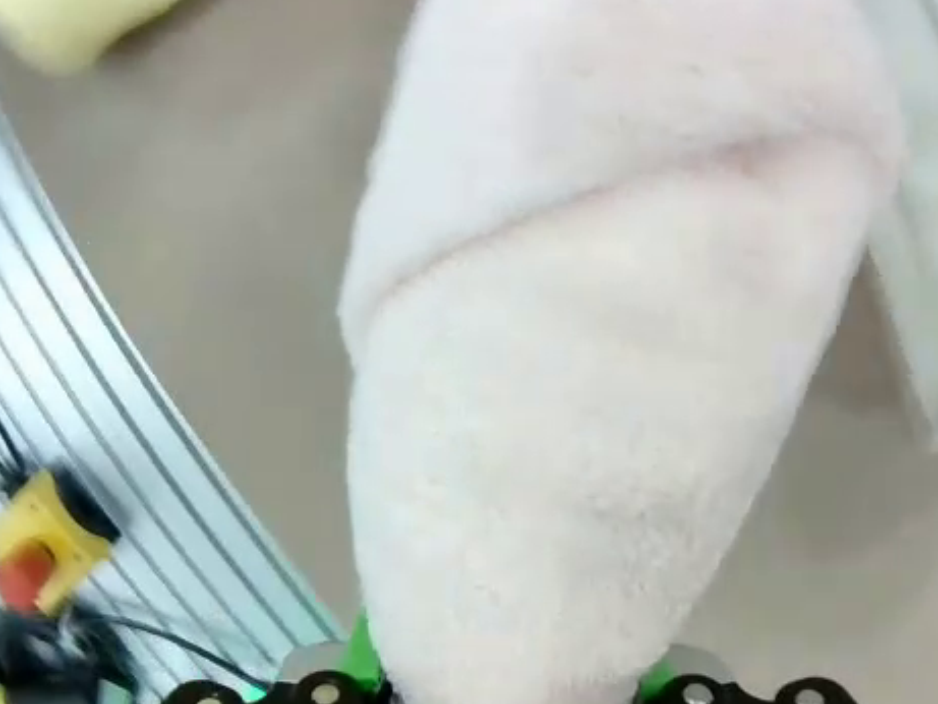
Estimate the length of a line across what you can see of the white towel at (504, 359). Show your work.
True size ≈ 6.4 cm
Edges: (342, 291), (768, 469)
Size in pixels = √((768 - 342)² + (469 - 291)²) = 462 px
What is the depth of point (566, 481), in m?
0.093
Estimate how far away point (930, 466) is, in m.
0.355
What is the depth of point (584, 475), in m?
0.092
